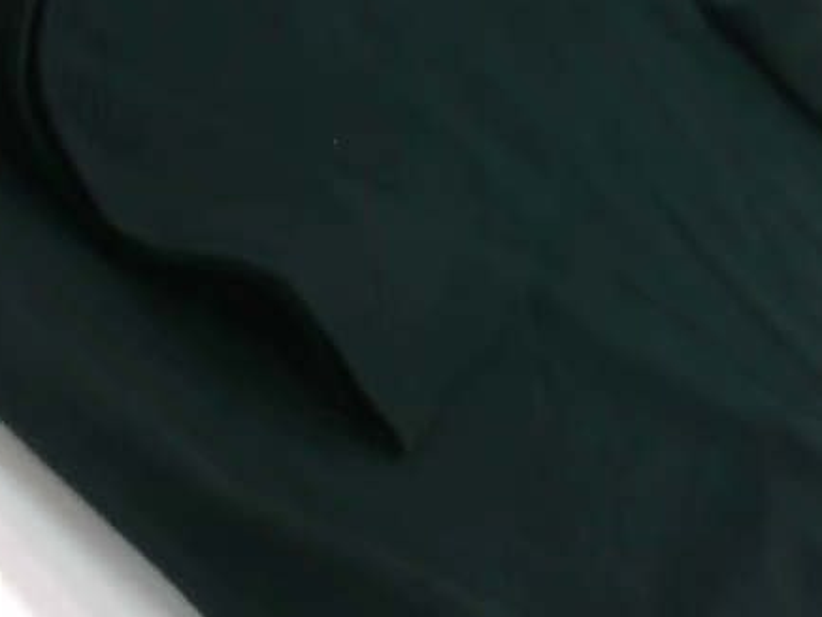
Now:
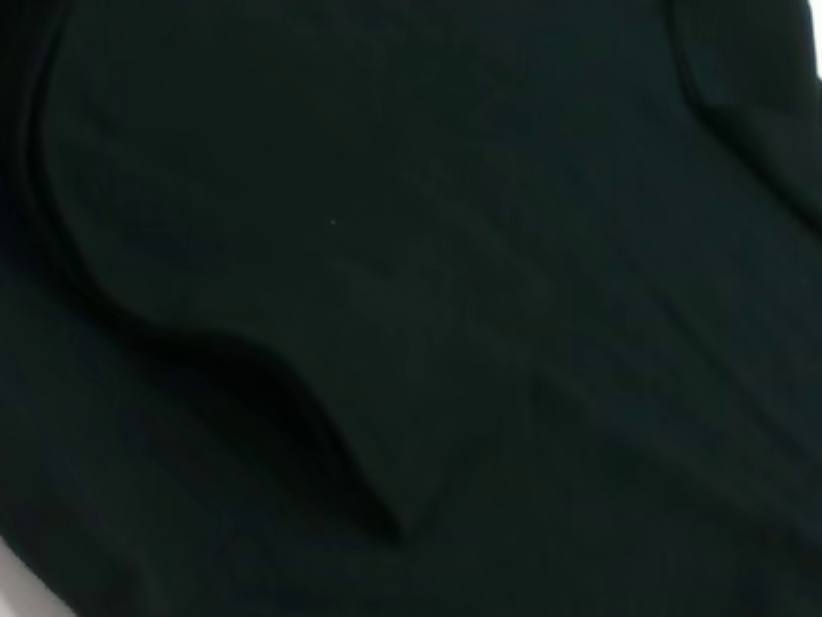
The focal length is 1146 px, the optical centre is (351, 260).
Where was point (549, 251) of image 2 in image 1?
[550, 161]
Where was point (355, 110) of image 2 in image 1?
[352, 20]
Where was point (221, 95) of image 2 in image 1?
[215, 8]
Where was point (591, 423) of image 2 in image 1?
[590, 333]
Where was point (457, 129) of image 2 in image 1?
[457, 37]
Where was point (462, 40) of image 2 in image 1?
out of view
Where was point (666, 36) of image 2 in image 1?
out of view
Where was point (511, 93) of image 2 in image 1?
out of view
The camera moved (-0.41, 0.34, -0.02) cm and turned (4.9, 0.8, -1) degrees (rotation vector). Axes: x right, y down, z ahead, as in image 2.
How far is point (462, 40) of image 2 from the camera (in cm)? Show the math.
Match in image 1: out of view, so can't triangulate
Estimated depth ≈ 39.2 cm
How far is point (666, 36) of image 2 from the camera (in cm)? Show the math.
Match in image 1: out of view, so can't triangulate
Estimated depth ≈ 46.9 cm
